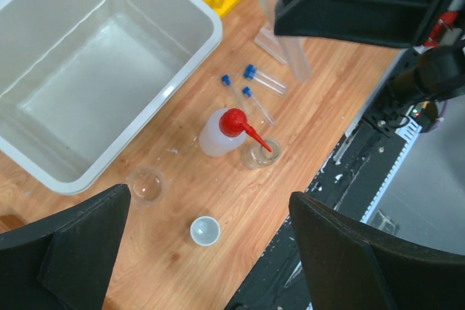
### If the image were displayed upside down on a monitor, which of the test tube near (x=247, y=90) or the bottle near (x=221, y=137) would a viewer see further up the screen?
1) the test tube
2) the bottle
2)

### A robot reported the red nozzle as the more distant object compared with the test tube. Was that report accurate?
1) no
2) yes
1)

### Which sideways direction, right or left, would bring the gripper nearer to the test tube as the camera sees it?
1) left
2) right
2)

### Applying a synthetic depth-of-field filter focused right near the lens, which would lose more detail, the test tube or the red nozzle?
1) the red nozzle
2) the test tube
2)

